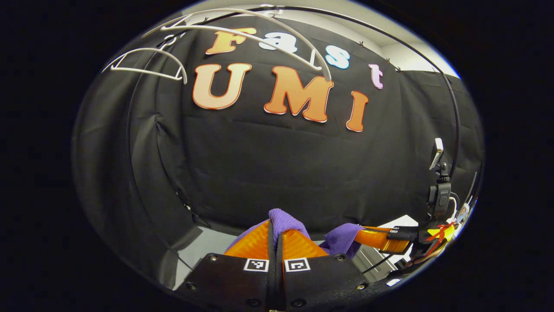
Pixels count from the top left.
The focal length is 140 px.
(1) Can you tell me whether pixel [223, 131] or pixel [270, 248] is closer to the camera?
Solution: pixel [270, 248]
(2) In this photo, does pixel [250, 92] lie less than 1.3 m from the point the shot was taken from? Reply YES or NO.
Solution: YES
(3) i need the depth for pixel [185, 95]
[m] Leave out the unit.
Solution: 0.550
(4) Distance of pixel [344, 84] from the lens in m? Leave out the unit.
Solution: 0.633
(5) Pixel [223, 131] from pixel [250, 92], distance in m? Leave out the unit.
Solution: 0.252
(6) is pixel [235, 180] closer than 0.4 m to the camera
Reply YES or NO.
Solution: NO
